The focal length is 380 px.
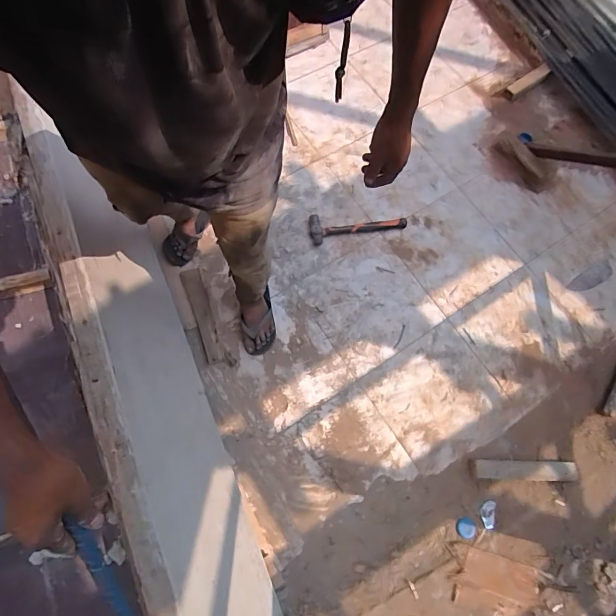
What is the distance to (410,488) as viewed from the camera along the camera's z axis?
45.15 inches

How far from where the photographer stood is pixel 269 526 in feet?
3.528

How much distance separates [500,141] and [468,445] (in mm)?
1203

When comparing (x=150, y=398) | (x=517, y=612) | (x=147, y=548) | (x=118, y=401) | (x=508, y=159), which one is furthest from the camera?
(x=508, y=159)

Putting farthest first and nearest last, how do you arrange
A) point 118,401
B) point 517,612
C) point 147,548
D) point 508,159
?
point 508,159 → point 517,612 → point 118,401 → point 147,548

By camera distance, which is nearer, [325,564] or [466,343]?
[325,564]

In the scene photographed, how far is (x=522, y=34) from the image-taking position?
160.2 cm

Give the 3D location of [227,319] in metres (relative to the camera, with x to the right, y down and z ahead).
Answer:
(-0.276, 0.039, 1.278)

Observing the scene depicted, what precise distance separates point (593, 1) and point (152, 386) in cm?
231.7

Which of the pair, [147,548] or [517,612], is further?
[517,612]

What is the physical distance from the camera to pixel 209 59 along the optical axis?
0.280m

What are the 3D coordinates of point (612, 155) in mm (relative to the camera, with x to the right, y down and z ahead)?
(1109, -555, 1367)

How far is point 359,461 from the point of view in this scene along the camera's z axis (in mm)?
1162

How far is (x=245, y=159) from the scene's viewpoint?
22.99 inches

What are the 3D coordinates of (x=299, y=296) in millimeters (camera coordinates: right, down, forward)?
(-31, -42, 1324)

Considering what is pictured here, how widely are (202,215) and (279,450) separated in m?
0.832

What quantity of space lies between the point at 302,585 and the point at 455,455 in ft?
1.961

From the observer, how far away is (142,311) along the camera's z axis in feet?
3.251

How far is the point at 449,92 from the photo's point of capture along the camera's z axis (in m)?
1.593

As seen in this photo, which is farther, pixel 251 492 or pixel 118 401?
pixel 251 492

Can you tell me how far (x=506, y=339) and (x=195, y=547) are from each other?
45.13 inches

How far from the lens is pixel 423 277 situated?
1368mm

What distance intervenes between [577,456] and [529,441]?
166 millimetres
